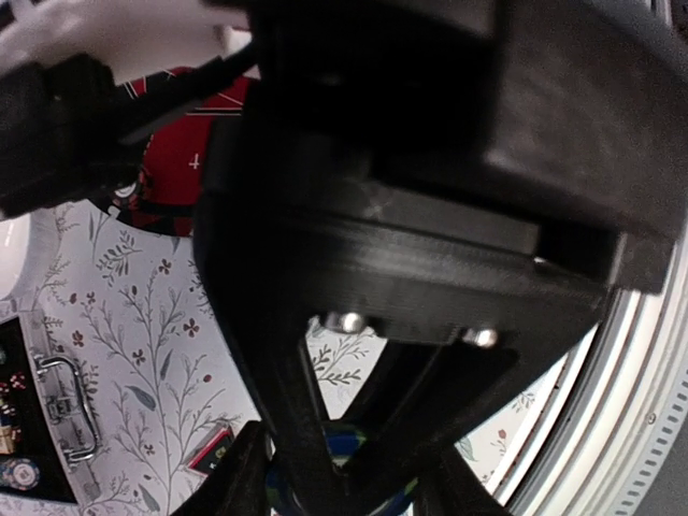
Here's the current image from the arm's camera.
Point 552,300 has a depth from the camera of 5.0cm.
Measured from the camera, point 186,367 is 26.8cm away.
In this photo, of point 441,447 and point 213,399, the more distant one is point 213,399.
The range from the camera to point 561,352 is 5.5cm.
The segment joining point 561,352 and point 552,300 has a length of 1.2cm.
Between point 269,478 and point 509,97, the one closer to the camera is point 509,97.
